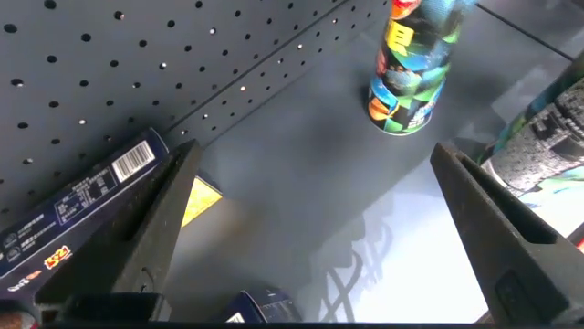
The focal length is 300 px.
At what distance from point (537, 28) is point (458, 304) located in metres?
0.298

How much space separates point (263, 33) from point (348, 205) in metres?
0.172

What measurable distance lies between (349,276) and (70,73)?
0.826 feet

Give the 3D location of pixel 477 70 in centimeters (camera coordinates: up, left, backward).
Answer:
(10.1, -19.3, -30.4)

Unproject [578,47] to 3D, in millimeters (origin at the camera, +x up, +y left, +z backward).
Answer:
(125, -297, -304)

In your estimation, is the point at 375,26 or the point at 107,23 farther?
the point at 375,26

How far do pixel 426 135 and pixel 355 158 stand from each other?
73 mm

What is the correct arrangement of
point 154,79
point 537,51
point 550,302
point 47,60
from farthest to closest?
1. point 537,51
2. point 154,79
3. point 47,60
4. point 550,302

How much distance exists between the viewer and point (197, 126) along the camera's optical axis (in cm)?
29.2

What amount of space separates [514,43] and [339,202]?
25.2cm

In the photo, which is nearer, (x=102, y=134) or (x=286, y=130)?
(x=102, y=134)

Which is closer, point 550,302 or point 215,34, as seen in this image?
point 550,302

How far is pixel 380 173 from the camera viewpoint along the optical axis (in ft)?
0.927

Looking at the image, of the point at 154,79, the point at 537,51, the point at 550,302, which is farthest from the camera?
the point at 537,51

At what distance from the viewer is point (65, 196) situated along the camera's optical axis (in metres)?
0.214

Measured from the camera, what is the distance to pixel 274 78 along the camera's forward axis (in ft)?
1.026

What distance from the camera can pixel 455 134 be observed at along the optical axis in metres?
0.285

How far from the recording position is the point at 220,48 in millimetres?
245

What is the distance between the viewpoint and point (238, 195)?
0.973 feet

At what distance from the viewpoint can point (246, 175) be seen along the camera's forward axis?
0.303 m

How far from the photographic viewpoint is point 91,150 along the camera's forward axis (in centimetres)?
23.6

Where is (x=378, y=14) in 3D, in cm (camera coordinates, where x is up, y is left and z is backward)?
(18.0, -10.1, -34.3)

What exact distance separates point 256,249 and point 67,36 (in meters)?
0.208
